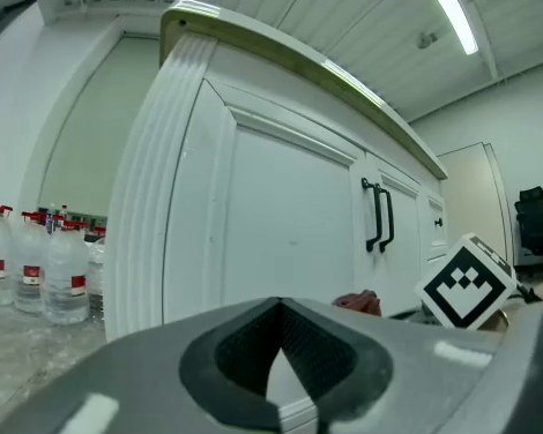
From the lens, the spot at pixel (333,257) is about 0.222 m away.
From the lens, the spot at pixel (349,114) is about 0.288 m away.
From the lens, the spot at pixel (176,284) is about 0.132 m away.
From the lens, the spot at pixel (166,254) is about 0.132 m away.
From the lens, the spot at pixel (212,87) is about 0.168 m away.
